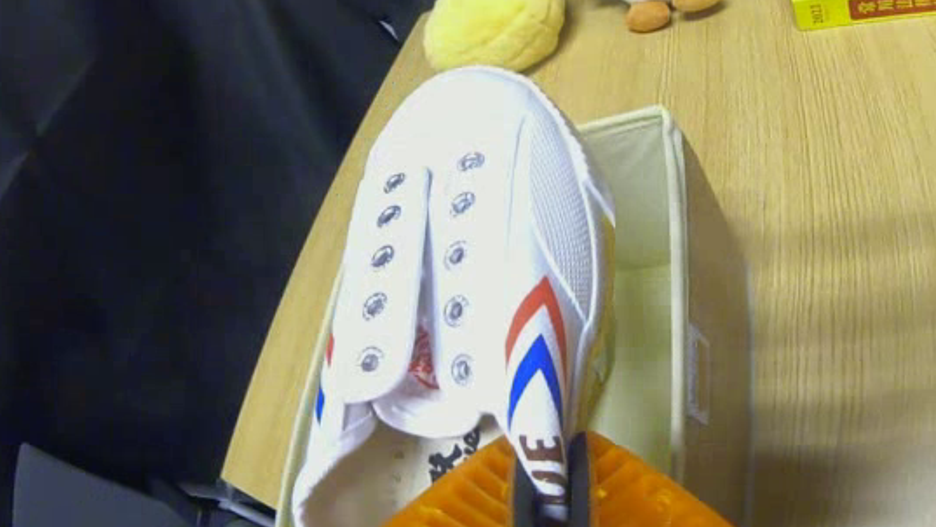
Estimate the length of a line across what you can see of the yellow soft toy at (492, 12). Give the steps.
Physical span ≈ 14.2 cm
Edge pixels: (431, 11), (564, 14)
Apparent span = √((564 - 431)² + (14 - 11)²) = 133 px
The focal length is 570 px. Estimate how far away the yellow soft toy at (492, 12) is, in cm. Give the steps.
Distance = focal length · physical span / apparent span = 570 · 14.2 / 133 = 60.9 cm
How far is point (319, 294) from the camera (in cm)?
58.6
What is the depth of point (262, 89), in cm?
95.5
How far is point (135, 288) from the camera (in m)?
0.80
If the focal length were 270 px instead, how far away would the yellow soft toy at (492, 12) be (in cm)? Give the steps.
Distance = focal length · physical span / apparent span = 270 · 14.2 / 133 = 28.8 cm
